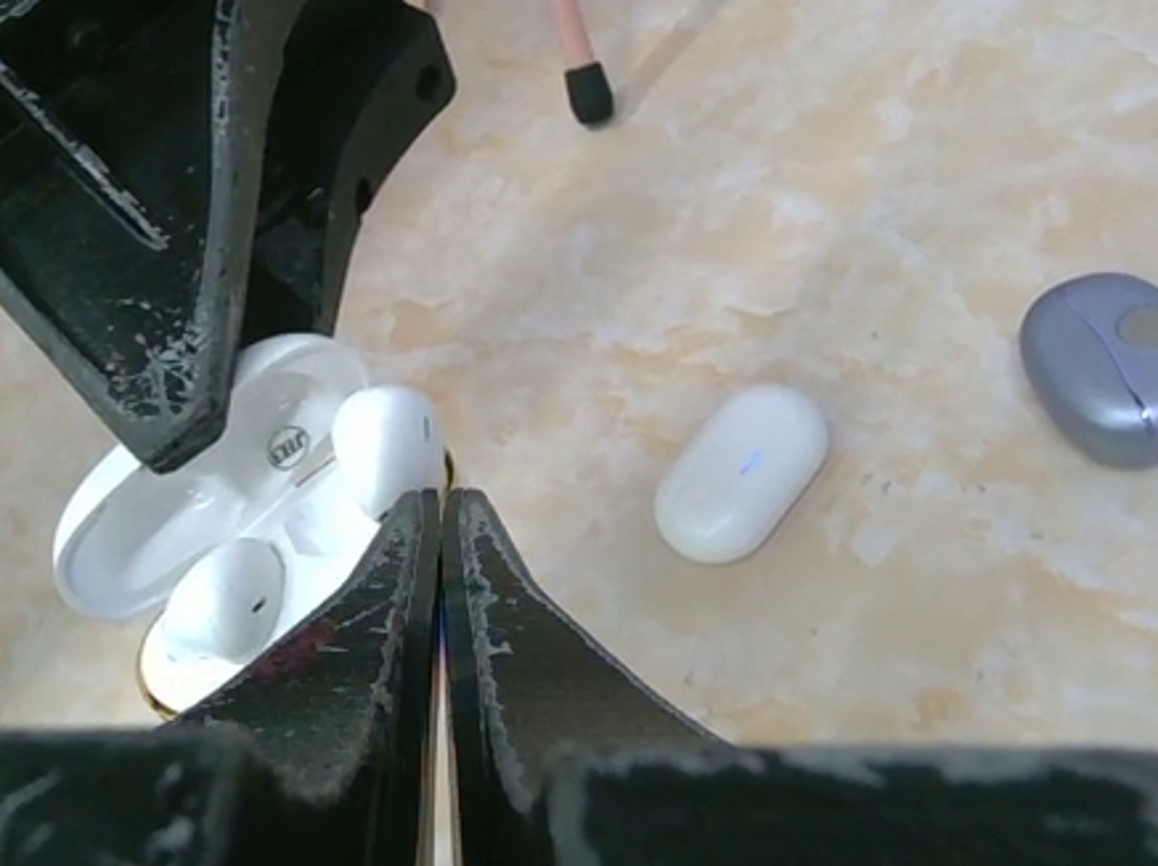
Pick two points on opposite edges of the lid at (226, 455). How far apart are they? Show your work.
Real span ≈ 5.3 cm
Opposite edges: (59, 588), (356, 353)
Span in pixels = √((356 - 59)² + (588 - 353)²) = 379 px
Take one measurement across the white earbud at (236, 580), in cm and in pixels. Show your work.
Real span ≈ 1.7 cm
Opposite edges: (201, 652), (257, 540)
Span in pixels = √((257 - 201)² + (652 - 540)²) = 125 px
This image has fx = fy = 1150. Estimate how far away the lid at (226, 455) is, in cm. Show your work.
Distance from the camera = focal length × real span / span in pixels = 1150 × 5.3 / 379 = 16.1 cm
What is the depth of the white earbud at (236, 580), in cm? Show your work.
Distance from the camera = focal length × real span / span in pixels = 1150 × 1.7 / 125 = 15.6 cm
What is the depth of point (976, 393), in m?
0.376
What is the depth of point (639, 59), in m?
0.550
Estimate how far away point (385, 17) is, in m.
0.239
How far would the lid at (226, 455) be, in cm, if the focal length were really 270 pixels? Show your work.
Distance from the camera = focal length × real span / span in pixels = 270 × 5.3 / 379 = 3.8 cm
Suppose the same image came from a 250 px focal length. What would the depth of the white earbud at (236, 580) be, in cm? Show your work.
Distance from the camera = focal length × real span / span in pixels = 250 × 1.7 / 125 = 3.4 cm
